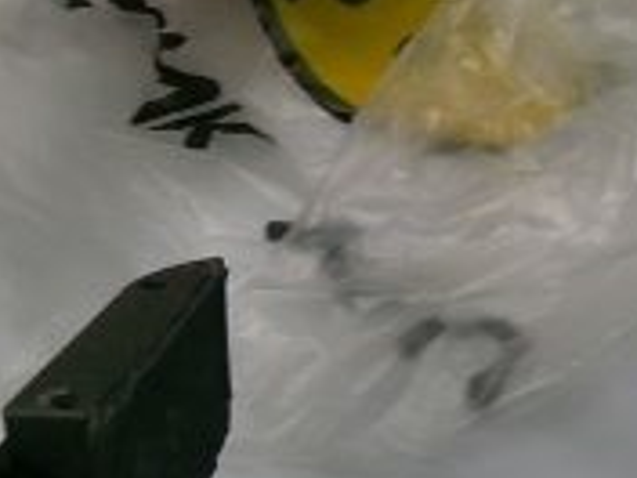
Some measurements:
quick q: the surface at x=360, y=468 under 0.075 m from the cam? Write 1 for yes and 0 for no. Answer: 0
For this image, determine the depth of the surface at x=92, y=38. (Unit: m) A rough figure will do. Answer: approximately 0.22 m
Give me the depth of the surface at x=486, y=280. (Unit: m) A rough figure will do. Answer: approximately 0.17 m
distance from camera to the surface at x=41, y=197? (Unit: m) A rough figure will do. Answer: approximately 0.21 m
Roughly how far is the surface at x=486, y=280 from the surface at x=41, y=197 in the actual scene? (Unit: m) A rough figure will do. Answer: approximately 0.11 m
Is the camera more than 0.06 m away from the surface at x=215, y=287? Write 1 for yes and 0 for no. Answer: 1
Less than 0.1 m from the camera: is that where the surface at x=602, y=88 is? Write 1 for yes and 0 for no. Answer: 0
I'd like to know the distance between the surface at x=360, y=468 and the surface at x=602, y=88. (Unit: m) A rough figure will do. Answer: approximately 0.10 m
